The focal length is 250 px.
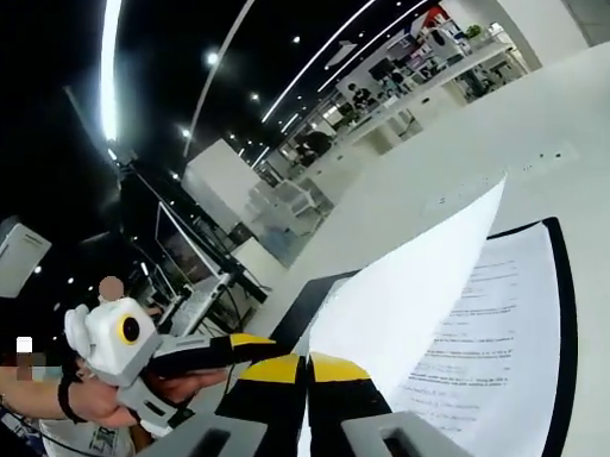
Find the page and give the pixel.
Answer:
(420, 302)

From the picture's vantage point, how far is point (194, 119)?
3549 mm

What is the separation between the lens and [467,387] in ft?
0.429

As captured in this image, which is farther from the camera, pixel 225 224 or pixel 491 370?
pixel 225 224

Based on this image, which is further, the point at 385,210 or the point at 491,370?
the point at 385,210

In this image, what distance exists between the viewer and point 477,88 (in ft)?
9.323

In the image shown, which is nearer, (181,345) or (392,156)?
(181,345)

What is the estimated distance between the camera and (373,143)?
280.2cm

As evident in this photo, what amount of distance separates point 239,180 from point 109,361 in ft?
15.497

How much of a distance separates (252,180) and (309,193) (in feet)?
6.042

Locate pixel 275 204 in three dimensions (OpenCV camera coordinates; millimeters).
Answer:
(-449, -373, 3787)

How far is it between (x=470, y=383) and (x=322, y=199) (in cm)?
323.9

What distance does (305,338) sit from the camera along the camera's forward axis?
37.6 cm

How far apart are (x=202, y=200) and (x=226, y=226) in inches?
28.15

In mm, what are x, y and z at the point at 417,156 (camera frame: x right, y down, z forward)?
(332, -216, 668)

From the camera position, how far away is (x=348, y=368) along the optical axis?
90 millimetres

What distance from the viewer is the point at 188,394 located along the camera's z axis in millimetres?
207

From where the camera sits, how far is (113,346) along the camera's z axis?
0.142 metres
